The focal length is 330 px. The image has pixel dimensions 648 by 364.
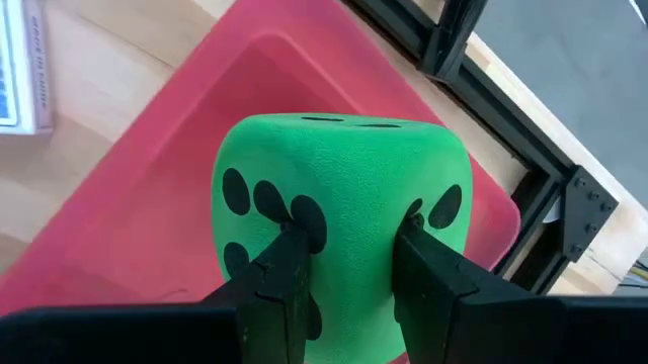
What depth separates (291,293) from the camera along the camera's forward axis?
0.064m

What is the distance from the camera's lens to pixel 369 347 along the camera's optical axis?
0.302 feet

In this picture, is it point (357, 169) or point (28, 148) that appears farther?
point (28, 148)

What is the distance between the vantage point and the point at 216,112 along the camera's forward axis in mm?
187

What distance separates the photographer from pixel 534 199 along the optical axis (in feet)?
0.818

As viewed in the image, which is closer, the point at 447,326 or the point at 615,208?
the point at 447,326

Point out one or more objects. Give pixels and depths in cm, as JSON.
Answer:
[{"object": "green die", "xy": [339, 222], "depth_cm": 8.4}, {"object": "tray", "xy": [153, 203], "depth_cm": 19.1}]

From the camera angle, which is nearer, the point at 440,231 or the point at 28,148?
the point at 440,231

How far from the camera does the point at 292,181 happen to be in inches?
3.54

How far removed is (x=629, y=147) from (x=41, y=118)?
1.408 metres

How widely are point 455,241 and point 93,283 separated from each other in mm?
200

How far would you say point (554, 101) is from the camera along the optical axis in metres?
0.884

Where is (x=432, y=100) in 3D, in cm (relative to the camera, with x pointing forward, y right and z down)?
(22.3, 7.5, -5.4)

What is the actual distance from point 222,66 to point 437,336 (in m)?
0.167

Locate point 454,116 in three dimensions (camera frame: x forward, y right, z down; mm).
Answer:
(230, 92, -44)

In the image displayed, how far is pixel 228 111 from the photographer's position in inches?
7.41

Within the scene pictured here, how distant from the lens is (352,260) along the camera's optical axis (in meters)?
0.085
